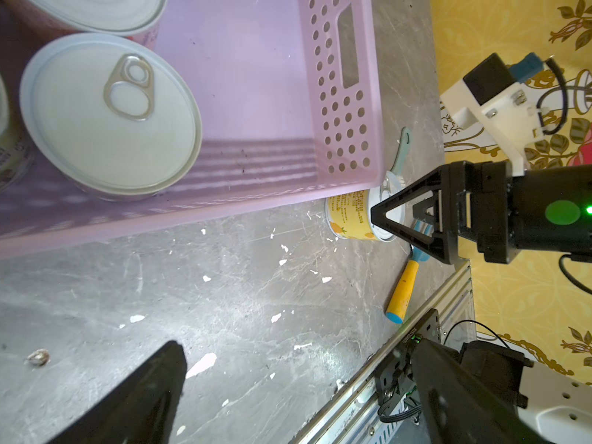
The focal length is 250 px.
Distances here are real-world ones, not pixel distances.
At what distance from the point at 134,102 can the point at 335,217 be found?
0.717 ft

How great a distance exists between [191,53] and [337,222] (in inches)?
8.33

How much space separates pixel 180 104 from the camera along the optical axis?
0.469 feet

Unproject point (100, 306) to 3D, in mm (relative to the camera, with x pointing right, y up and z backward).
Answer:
(-134, -54, -172)

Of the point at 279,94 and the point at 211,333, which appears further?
the point at 279,94

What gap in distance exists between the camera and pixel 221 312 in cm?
22.5

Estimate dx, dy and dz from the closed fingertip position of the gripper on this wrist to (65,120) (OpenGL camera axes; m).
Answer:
(-0.107, 0.092, -0.017)

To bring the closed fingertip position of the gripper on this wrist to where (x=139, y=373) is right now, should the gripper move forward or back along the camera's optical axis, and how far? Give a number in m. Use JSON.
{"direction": "back", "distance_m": 0.017}

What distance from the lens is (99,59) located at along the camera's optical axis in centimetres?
12.1

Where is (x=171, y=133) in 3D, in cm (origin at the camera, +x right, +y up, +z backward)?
(-7.1, 4.8, -14.0)

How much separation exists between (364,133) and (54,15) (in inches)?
8.77

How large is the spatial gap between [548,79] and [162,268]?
0.68 metres

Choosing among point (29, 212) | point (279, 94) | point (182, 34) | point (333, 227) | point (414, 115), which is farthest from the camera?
point (414, 115)

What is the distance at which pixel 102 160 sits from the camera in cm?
12.2

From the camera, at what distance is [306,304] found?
28.9cm

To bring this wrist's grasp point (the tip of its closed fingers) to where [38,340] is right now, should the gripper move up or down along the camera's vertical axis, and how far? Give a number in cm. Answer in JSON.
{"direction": "down", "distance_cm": 2.0}

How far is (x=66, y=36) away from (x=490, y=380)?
48.1 centimetres

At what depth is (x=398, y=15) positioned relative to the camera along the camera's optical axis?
40.9cm

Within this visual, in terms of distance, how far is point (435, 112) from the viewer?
498mm

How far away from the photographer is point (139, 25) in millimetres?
131

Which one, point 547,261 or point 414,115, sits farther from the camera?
point 547,261

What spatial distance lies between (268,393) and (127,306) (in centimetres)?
16.1

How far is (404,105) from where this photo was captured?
42.3 centimetres

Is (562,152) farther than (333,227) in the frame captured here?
Yes

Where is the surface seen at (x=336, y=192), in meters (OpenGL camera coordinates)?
(0.032, 0.022, -0.196)

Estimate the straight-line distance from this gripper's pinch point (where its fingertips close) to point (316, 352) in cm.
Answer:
22.6

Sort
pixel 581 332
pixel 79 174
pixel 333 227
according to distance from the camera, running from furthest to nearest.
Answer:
1. pixel 581 332
2. pixel 333 227
3. pixel 79 174
